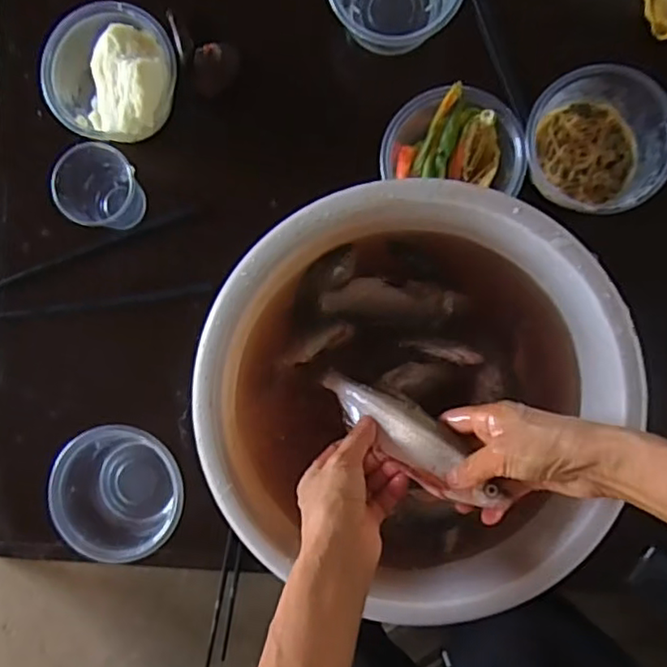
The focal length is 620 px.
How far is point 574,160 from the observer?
55.3 centimetres

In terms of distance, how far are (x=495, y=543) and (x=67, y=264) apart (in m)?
0.46

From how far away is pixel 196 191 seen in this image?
603 millimetres

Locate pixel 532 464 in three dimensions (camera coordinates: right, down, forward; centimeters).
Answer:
(12.2, 8.1, 38.5)

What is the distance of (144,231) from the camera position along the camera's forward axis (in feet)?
1.91

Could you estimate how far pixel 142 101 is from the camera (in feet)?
1.68

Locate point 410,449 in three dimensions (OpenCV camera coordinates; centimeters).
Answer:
(5.6, 8.5, 45.4)

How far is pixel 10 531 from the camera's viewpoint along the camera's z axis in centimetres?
57.5

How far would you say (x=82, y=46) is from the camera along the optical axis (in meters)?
0.55

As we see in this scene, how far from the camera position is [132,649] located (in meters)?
1.22

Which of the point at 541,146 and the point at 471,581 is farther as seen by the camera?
the point at 541,146

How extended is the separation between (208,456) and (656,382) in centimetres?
43.1

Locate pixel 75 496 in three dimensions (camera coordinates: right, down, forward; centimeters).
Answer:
(-23.4, 14.7, 53.8)

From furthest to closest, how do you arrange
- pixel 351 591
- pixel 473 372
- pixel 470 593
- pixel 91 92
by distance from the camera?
pixel 91 92 > pixel 473 372 > pixel 470 593 > pixel 351 591

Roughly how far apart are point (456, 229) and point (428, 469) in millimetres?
178

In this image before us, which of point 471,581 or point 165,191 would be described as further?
point 165,191

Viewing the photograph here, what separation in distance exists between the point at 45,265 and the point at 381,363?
0.34 meters

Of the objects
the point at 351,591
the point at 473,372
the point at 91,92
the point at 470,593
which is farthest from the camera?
the point at 91,92

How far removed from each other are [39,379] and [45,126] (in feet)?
0.81

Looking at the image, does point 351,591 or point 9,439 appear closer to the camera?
point 351,591

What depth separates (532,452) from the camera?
0.39 metres

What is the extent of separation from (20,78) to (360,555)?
540mm

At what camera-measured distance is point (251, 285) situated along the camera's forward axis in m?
0.46
